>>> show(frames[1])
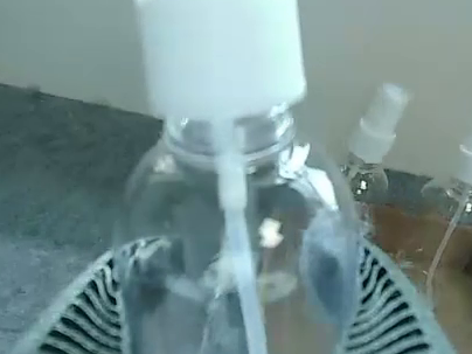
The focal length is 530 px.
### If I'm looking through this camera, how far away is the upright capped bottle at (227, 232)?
8.3cm

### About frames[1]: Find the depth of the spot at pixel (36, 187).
39.4cm

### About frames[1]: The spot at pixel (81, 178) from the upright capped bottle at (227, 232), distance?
34.5cm

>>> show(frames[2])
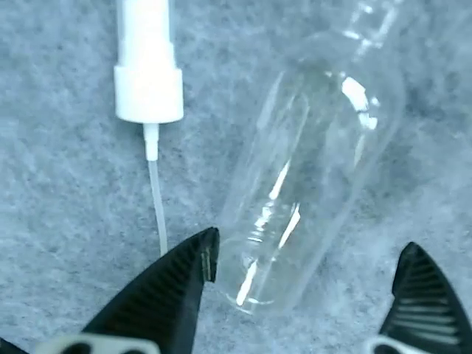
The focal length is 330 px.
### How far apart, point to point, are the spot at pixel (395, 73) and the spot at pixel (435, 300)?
7.1cm

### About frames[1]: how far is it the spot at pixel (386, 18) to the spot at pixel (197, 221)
34.3cm

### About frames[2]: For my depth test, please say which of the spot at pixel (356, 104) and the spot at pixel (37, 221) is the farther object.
the spot at pixel (37, 221)

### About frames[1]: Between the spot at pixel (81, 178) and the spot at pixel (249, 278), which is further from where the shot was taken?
the spot at pixel (81, 178)

